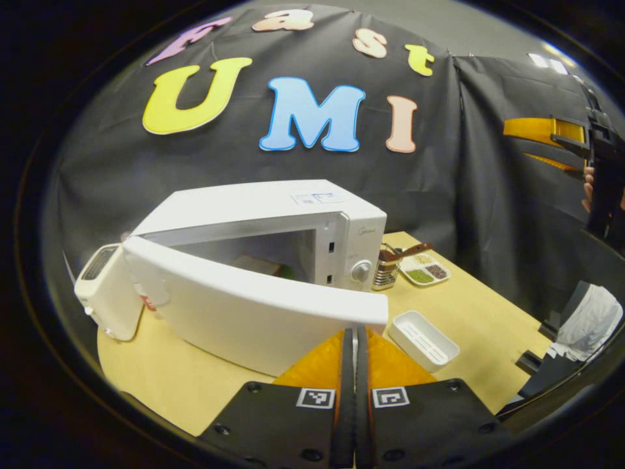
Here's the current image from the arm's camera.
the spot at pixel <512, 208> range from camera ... 593 millimeters
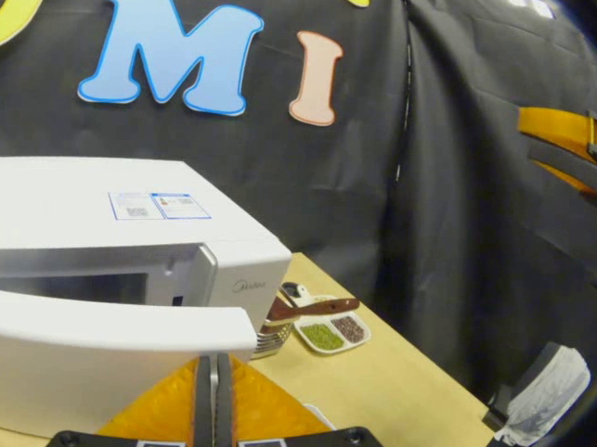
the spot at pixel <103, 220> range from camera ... 198 millimeters
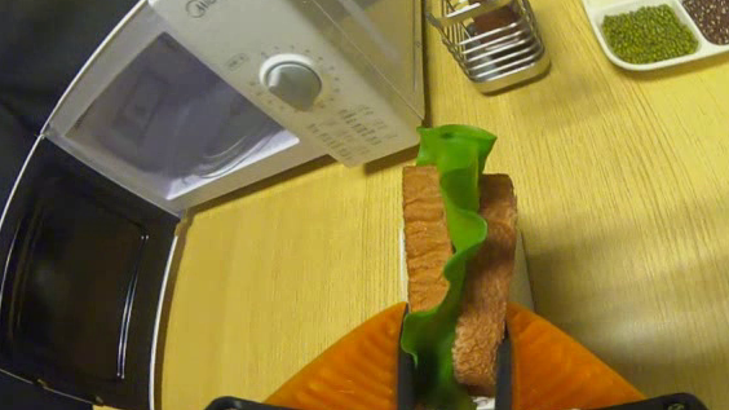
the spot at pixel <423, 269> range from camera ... 122 millimeters
